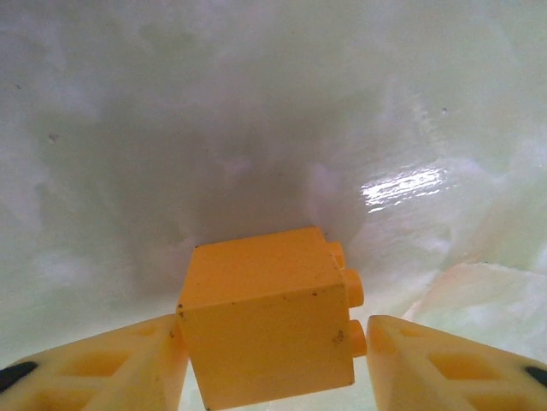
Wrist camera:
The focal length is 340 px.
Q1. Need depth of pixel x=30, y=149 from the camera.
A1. The camera is 8.9 cm from pixel x=30, y=149.

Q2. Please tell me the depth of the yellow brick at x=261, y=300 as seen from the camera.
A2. Somewhere near 7.5 cm.

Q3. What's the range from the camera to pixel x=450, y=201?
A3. 10.4 cm or so.

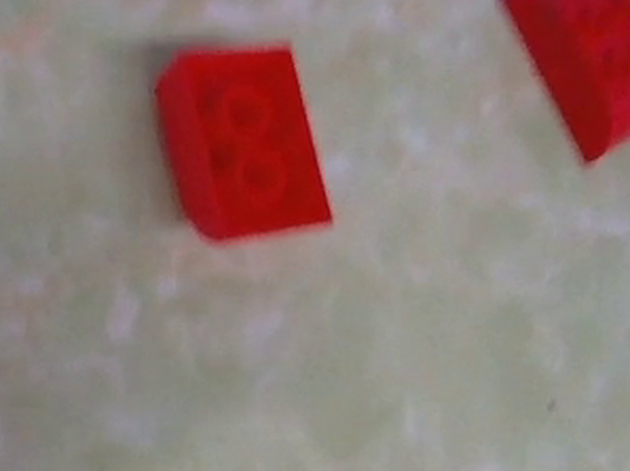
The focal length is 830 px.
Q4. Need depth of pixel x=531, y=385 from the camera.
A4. The camera is 26.2 cm from pixel x=531, y=385.

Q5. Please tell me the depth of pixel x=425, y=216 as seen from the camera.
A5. Somewhere near 25.8 cm.

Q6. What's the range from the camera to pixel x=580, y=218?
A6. 28.9 cm or so.

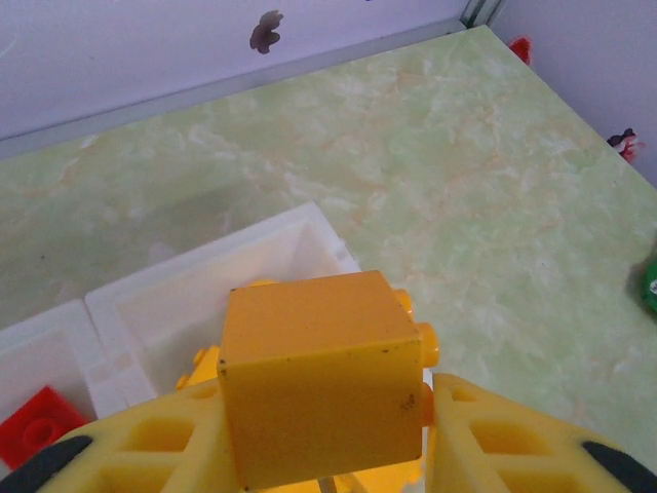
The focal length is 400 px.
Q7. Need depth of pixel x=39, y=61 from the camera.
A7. The camera is 27.6 cm from pixel x=39, y=61.

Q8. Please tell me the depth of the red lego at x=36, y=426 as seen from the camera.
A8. Somewhere near 19.1 cm.

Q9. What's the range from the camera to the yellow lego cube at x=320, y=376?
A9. 7.5 cm or so.

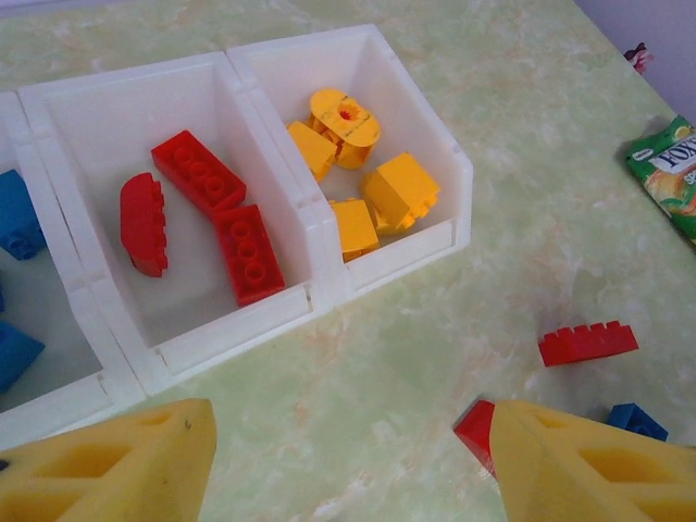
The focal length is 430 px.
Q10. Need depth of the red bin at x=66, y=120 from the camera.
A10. The camera is 25.5 cm from the red bin at x=66, y=120.

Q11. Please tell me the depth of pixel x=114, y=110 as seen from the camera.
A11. Somewhere near 26.7 cm.

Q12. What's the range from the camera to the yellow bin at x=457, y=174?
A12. 29.7 cm or so.

